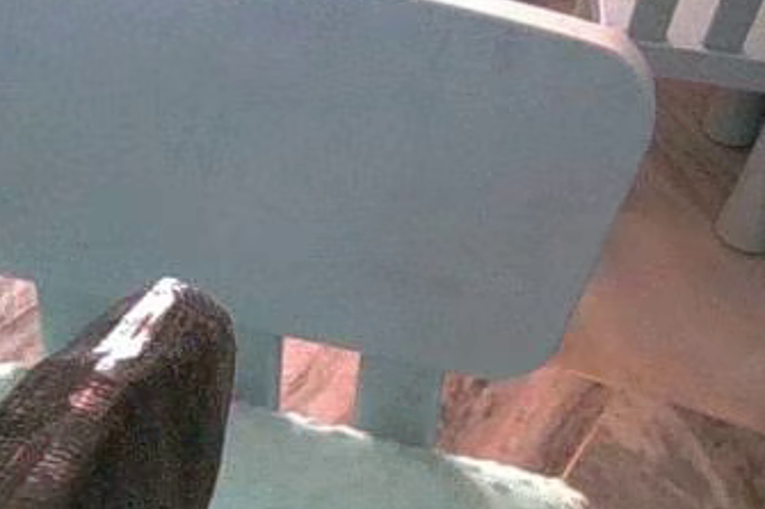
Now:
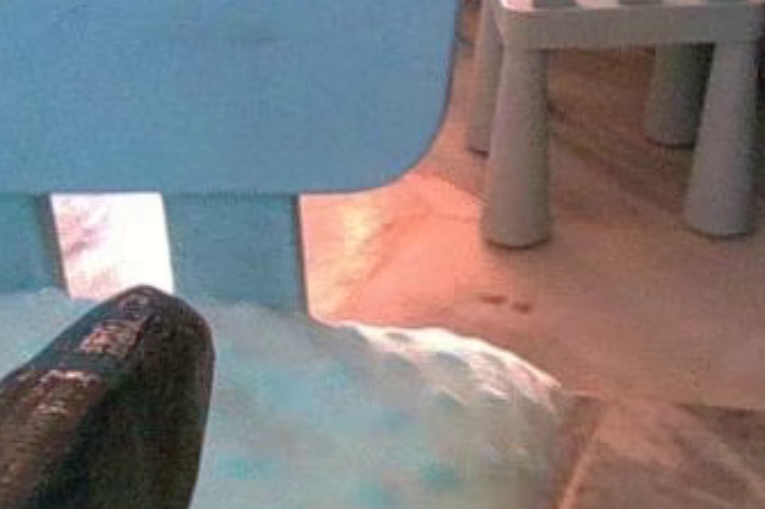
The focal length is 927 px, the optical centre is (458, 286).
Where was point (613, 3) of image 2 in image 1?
[697, 45]
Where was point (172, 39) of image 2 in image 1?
[392, 295]
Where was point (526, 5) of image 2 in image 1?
[622, 32]
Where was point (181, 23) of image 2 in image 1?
[400, 289]
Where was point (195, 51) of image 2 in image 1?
[405, 304]
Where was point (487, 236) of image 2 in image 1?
hidden
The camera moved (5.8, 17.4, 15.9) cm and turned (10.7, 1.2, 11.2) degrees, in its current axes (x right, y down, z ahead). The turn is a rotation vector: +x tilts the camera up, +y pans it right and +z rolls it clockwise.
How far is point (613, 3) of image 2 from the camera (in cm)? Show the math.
In image 1: (697, 45)
Lens distortion: small
With the camera's turn undone = (697, 45) rotated by (-10.7, -1.2, -11.2) degrees = (636, 185)
Parallax in y = 185 - 3 = 182 px
Pixels from centre = 185 - 286 = -101 px
Depth = (focal length * move down - pixels from centre * move ahead) / parallax = (927 * 17.4 - (-101) * 15.9) / 182 = (16129.8 - (-1605.9)) / 182 = 17735.7 / 182 = 97.4 cm
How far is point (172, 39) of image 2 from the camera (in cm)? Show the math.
In image 1: (392, 295)
Lens distortion: small
With the camera's turn undone = (392, 295) rotated by (-10.7, -1.2, -11.2) degrees = (391, 485)
Parallax in y = 485 - 39 = 446 px
Pixels from centre = 485 - 286 = 199 px
Depth = (focal length * move down - pixels from centre * move ahead) / parallax = (927 * 17.4 - 199 * 15.9) / 446 = (16129.8 - 3164.1) / 446 = 12965.7 / 446 = 29.1 cm
